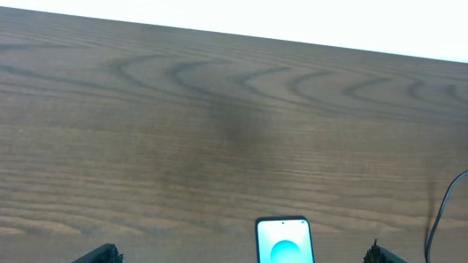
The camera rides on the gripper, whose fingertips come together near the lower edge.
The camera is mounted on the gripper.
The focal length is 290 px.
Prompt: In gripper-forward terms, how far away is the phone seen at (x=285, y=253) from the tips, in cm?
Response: About 21.7 cm.

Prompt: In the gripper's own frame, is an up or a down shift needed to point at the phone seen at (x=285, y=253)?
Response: Down.

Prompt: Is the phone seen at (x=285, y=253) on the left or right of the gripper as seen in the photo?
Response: Right.

